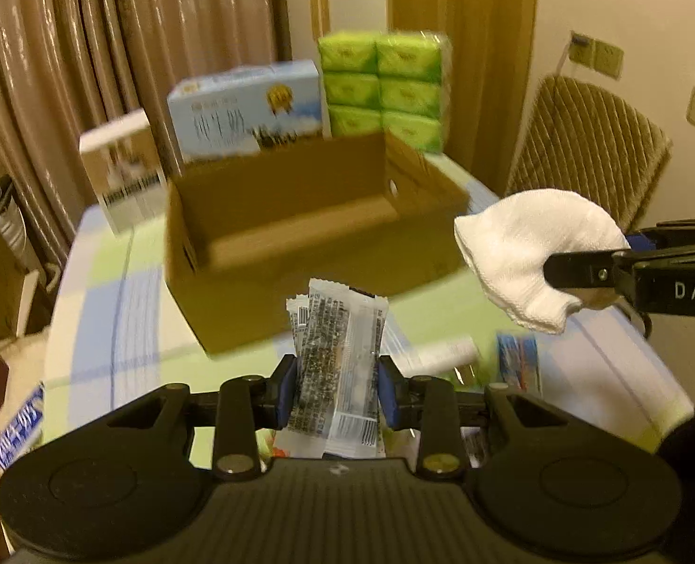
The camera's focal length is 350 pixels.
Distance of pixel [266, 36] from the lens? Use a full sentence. Seen from the camera, pixel [266, 36] lies at a depth of 115.8 centimeters.
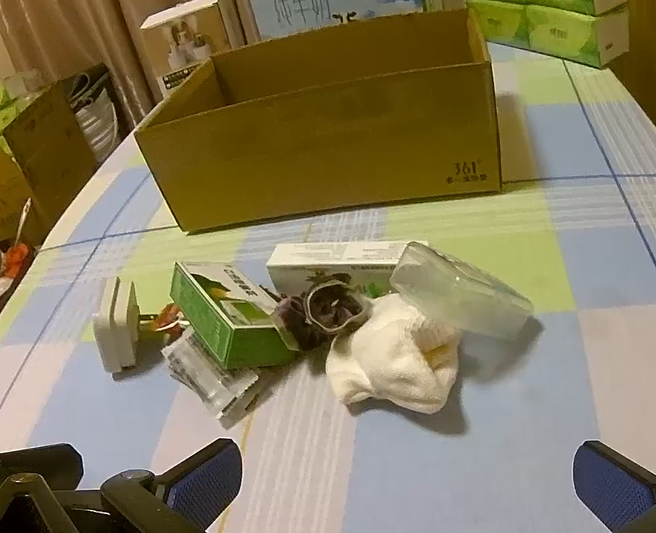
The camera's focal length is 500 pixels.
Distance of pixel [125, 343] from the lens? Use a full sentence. Seen from the camera, pixel [125, 343] lies at a depth of 37.8 centimeters.
